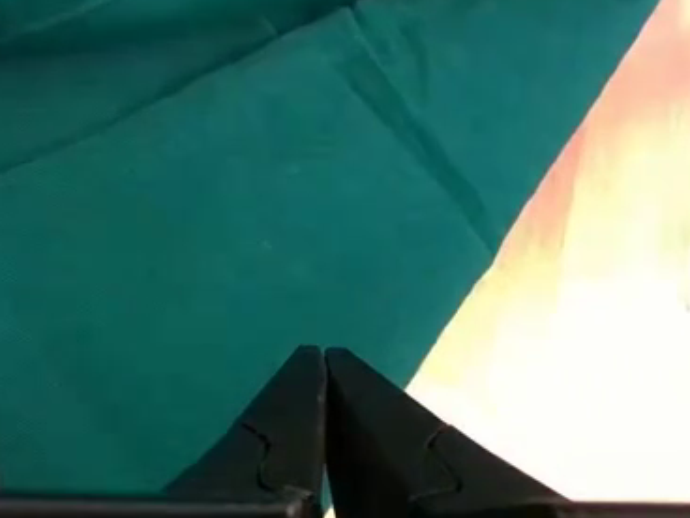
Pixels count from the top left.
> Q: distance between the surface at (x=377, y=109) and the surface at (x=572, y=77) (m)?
I'd say 0.097 meters.
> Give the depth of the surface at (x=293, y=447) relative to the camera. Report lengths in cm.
I'd estimate 6.7 centimeters.
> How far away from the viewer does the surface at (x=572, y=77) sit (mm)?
Approximately 238 millimeters.
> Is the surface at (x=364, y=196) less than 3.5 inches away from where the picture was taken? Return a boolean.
false
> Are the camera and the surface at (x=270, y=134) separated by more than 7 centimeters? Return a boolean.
true
